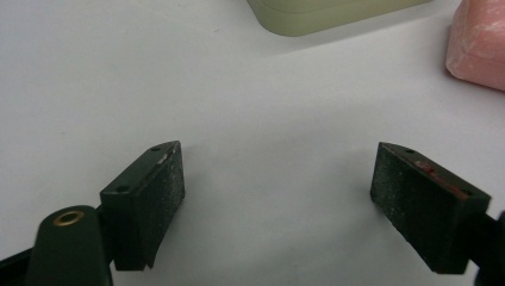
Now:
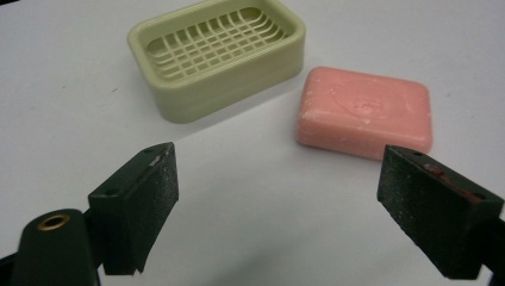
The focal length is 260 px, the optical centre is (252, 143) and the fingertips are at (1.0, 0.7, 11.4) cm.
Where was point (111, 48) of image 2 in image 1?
out of view
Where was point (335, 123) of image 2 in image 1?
out of view
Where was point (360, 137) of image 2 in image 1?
out of view
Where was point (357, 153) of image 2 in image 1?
out of view
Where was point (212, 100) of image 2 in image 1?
[333, 10]
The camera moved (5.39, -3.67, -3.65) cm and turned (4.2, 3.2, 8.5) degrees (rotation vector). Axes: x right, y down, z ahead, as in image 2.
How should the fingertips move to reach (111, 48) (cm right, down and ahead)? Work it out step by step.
Same point in image 1: out of view, so can't triangulate
Estimated depth ≈ 23.5 cm
Right of the camera ≈ -12.9 cm
Down from the camera ≈ -8.7 cm
Offset = (right, down, depth) - fingertips = (-12.9, -8.7, 23.5) - (1.0, 0.7, 11.4) = (-13.9, -9.4, 12.1) cm
Between the fingers? no
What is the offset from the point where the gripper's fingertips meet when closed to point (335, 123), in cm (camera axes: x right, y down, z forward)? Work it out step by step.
Same point in image 1: out of view, so can't triangulate
Estimated depth ≈ 14.9 cm
Right of the camera = (x - centre x) · depth / focal length = (335 - 252) · 14.9 / 260 = 4.8 cm
Down from the camera = (y - centre y) · depth / focal length = (123 - 143) · 14.9 / 260 = -1.1 cm
Offset = (right, down, depth) - fingertips = (4.8, -1.1, 14.9) - (1.0, 0.7, 11.4) = (3.8, -1.8, 3.5) cm
Between the fingers? no
